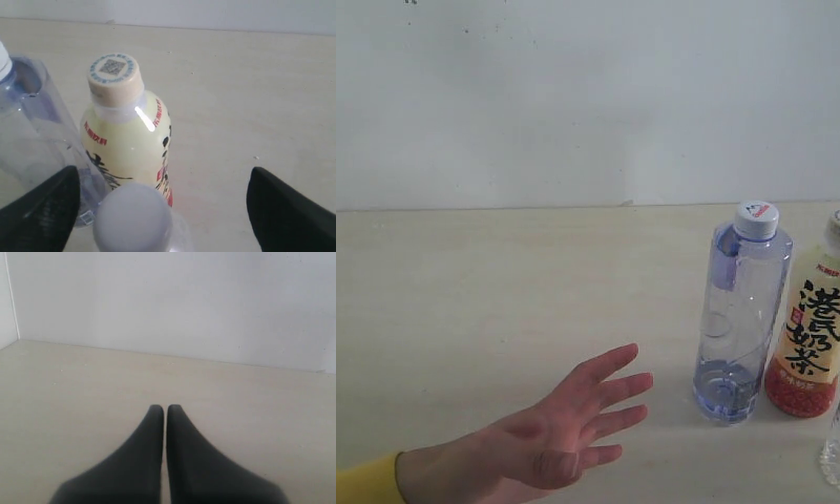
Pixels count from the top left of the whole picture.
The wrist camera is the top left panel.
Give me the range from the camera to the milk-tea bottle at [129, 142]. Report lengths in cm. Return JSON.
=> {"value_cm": 15.9}
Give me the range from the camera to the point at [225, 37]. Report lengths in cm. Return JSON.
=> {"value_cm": 52.7}
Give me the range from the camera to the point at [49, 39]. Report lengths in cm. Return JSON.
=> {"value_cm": 53.8}
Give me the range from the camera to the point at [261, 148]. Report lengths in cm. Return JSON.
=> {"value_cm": 35.4}
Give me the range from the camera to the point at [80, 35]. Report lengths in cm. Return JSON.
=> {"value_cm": 54.7}
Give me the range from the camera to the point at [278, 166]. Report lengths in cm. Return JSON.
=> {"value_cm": 33.5}
